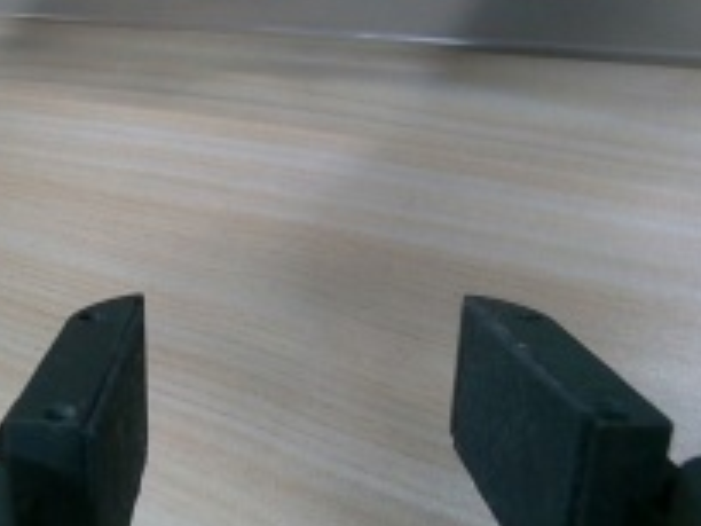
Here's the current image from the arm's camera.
[INFO] pixel (121, 338) depth (from camera): 0.088 m
[INFO] pixel (658, 318) distance from viewpoint: 0.147 m
[INFO] pixel (70, 197) depth: 0.199 m
